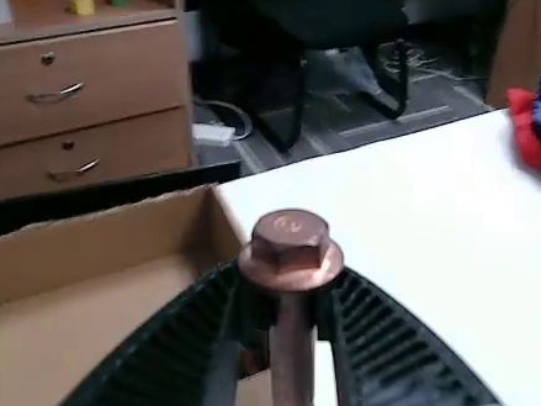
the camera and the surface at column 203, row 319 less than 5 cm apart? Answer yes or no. no
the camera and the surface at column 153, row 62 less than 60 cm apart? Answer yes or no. no
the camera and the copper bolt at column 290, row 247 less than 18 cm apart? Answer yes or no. yes
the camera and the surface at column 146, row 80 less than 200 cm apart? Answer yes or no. yes
